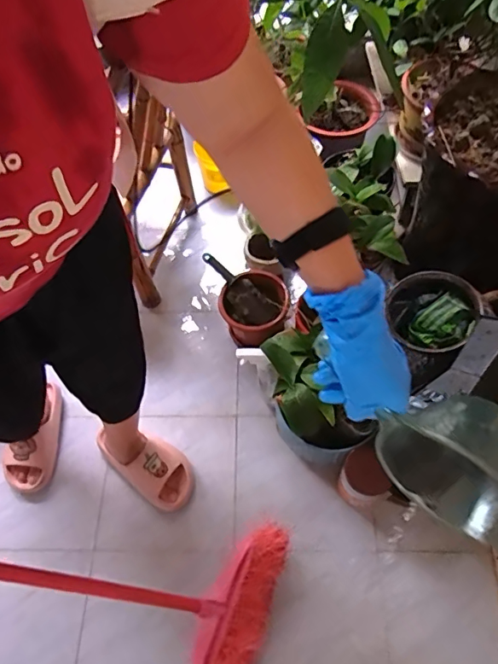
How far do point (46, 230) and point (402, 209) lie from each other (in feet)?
4.295

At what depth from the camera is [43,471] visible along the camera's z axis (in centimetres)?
109.6

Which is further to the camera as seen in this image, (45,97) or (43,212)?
(43,212)

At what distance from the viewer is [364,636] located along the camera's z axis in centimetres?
95.3

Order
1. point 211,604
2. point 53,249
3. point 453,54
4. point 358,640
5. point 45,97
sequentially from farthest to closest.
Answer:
point 453,54 > point 358,640 > point 211,604 > point 53,249 > point 45,97

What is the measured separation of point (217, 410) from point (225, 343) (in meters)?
0.190

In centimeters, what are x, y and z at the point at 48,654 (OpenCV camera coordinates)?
(-40.6, 65.0, 96.0)

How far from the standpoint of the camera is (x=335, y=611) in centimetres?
99.9

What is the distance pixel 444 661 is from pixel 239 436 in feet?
1.978

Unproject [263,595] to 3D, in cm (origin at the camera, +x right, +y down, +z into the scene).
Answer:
(2.9, 50.8, 91.8)

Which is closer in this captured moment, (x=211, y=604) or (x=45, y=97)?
(x=45, y=97)

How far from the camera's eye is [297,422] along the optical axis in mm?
989

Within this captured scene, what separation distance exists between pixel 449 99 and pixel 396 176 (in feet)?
1.105

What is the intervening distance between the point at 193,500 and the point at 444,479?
0.571 metres

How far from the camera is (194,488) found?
3.591ft

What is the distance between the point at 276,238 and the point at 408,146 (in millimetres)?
1111

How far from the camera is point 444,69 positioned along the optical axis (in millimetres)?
1267

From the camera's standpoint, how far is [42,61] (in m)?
0.210

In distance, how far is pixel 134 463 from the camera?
1.044 meters

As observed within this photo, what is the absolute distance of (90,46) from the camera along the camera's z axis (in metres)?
0.217

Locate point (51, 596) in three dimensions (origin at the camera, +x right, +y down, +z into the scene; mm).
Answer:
(-420, 562, 1013)

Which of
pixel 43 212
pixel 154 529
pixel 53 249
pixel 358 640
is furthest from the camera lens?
pixel 154 529

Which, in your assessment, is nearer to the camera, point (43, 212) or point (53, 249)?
point (43, 212)
